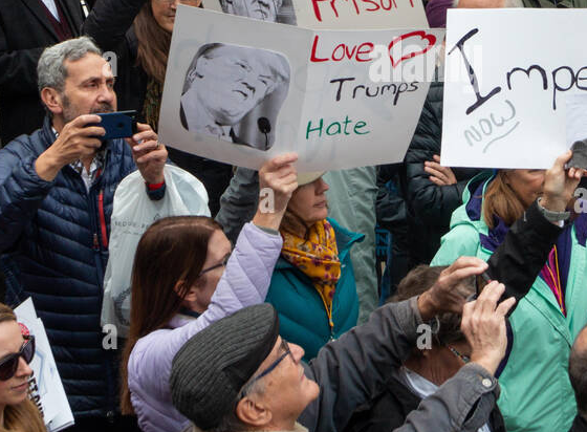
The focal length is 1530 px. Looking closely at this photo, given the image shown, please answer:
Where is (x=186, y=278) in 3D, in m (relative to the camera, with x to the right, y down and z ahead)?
(-0.31, 0.18, 4.51)

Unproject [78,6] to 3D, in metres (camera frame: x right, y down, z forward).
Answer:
(-0.99, -0.97, 7.14)

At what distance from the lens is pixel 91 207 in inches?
215

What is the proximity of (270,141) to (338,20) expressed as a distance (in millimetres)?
1153

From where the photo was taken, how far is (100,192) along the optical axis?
5.48m

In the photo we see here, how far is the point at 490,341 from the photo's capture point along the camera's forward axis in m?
3.96

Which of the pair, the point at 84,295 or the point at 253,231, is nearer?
the point at 253,231

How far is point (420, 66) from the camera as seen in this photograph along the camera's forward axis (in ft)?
16.6

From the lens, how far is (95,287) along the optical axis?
543 cm

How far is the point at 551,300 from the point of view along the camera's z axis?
472cm

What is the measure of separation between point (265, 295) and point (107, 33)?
253 cm

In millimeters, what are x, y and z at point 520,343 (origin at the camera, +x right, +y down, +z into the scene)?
(691, 389, 4662)

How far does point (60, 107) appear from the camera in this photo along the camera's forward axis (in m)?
5.50

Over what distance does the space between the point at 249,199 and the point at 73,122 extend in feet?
2.11

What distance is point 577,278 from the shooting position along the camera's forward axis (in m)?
4.84

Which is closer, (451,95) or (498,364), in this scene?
(498,364)

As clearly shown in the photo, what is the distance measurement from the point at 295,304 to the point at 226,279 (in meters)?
0.48

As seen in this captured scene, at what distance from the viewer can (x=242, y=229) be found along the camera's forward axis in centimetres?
451

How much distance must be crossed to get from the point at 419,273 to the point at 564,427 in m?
0.74

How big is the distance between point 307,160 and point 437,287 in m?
0.84

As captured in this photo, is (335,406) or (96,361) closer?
(335,406)
